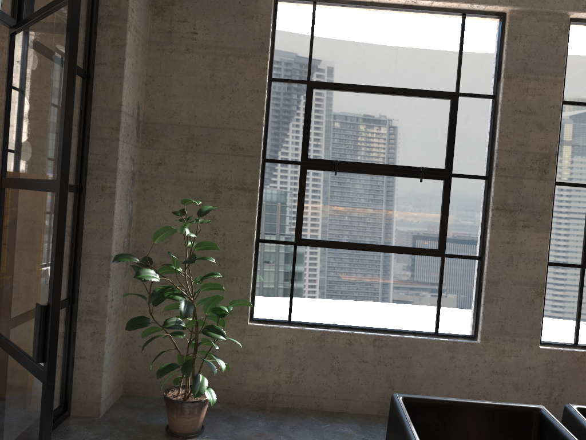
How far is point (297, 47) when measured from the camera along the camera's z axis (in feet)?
12.9

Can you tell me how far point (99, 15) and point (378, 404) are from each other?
3.45m

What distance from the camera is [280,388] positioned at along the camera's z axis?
391cm

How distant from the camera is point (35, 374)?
6.78 ft

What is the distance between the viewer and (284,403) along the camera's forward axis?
3.91 metres

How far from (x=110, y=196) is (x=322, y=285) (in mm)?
1696

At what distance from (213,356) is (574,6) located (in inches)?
142

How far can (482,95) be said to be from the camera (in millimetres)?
3912

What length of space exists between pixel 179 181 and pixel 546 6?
3.04 m

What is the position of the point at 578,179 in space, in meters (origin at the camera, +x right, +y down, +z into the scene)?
(2.21, -0.32, 3.93)

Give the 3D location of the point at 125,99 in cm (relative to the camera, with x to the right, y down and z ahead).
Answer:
(-115, -82, 347)

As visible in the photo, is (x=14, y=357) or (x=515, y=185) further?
(x=515, y=185)

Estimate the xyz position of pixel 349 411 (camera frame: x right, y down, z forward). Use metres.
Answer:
(0.44, 1.47, 3.91)

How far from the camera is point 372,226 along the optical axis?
3.95 metres

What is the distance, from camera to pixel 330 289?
13.0 feet

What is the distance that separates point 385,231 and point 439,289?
617 mm

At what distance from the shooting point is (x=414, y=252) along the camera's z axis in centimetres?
394

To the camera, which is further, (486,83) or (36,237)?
(486,83)

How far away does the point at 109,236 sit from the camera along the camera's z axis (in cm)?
345

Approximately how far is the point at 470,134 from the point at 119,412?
331 cm

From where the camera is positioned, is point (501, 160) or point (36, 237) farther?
point (501, 160)

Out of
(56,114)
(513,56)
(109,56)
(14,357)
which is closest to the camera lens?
(56,114)

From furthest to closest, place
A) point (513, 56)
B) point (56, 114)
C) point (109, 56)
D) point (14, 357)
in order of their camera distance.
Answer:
point (513, 56), point (109, 56), point (14, 357), point (56, 114)
